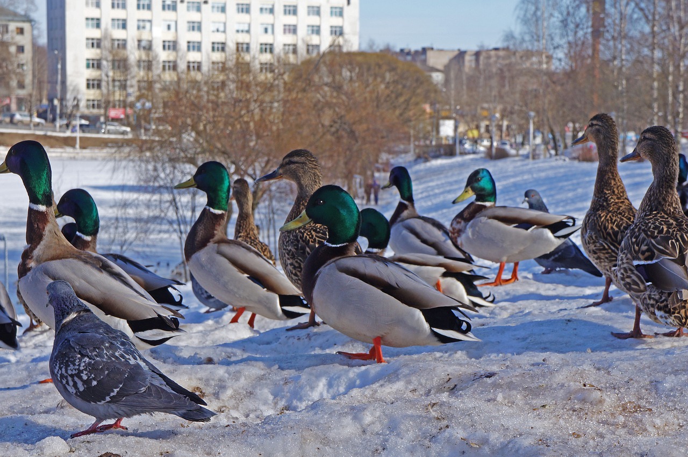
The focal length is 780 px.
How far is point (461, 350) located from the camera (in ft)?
15.4

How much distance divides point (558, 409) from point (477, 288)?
2.70 m

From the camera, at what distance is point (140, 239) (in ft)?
56.8

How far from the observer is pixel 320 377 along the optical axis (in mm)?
4137

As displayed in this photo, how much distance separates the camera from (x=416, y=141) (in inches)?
2350

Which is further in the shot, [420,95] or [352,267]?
[420,95]

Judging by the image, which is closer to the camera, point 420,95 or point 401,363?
point 401,363

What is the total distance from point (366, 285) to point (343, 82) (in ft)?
87.1

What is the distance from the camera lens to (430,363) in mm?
3996

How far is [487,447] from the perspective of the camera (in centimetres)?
294

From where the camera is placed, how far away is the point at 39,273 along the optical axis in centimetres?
440

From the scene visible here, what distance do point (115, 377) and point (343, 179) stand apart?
876 inches

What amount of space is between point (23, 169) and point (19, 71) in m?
74.3

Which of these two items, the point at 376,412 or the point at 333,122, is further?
the point at 333,122

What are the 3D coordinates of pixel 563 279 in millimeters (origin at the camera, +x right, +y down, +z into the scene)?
(2288, 531, 8117)

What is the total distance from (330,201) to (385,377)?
48.6 inches

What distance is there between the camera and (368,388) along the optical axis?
12.3ft

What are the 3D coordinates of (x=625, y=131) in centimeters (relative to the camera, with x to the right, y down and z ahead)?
(1086, -374, 2992)

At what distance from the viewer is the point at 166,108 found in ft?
56.1

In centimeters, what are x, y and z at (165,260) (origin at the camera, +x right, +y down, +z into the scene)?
(-412, 74, 1791)

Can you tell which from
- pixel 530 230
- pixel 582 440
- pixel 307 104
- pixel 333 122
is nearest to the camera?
pixel 582 440

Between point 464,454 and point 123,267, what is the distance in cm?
346

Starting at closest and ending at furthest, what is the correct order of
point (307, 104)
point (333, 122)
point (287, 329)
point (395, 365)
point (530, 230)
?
point (395, 365) < point (287, 329) < point (530, 230) < point (307, 104) < point (333, 122)
